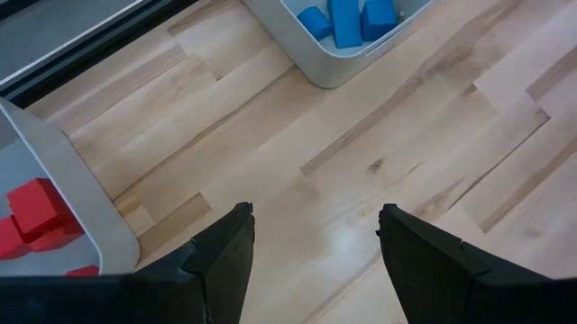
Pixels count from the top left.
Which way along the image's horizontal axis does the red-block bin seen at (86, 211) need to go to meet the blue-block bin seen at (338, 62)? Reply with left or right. right
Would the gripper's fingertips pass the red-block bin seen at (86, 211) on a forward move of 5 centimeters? no
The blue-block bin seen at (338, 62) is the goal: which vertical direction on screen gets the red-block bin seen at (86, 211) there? up
